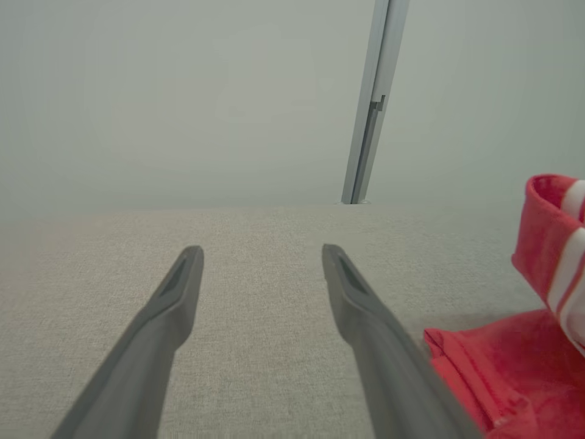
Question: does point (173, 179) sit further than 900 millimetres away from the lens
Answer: no

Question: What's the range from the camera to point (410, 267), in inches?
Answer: about 12.4 inches

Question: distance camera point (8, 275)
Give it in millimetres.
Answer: about 268 millimetres

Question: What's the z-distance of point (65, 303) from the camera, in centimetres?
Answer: about 23.7 centimetres

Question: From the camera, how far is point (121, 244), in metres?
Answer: about 0.327 metres

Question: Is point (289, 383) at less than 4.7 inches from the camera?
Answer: no

